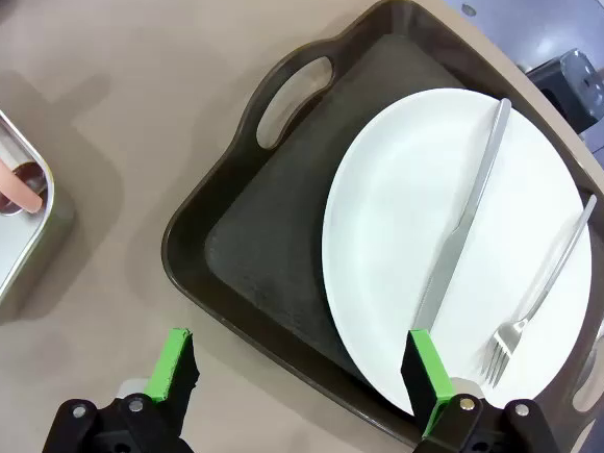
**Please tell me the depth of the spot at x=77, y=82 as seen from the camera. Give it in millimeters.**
about 238 mm

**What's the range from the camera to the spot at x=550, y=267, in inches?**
about 10.9 in

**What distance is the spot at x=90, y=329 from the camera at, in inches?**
about 8.6 in

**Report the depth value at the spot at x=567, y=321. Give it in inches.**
about 10.6 in

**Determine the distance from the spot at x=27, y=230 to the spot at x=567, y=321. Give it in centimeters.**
about 44.0 cm

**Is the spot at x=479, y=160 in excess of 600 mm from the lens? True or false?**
false

